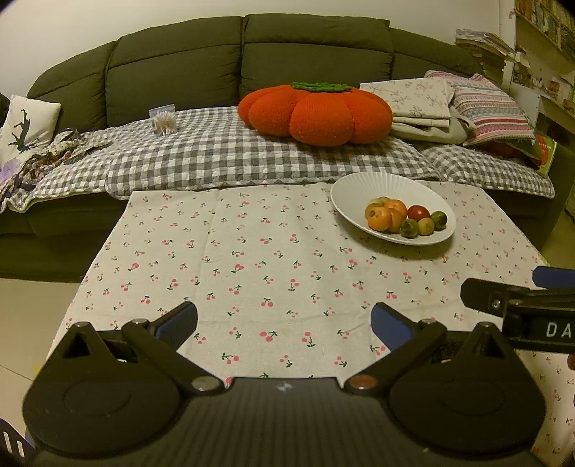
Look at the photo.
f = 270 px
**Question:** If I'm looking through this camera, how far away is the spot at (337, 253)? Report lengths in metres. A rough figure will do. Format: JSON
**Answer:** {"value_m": 0.36}

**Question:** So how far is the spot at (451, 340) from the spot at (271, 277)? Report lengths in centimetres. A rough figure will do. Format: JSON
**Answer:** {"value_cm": 26}

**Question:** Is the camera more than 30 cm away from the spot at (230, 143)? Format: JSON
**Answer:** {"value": true}

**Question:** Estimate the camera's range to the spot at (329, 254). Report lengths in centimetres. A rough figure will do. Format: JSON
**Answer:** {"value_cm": 36}

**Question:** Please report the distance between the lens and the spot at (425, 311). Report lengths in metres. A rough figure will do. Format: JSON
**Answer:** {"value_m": 0.28}

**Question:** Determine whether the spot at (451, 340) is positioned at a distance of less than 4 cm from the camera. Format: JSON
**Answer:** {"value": false}

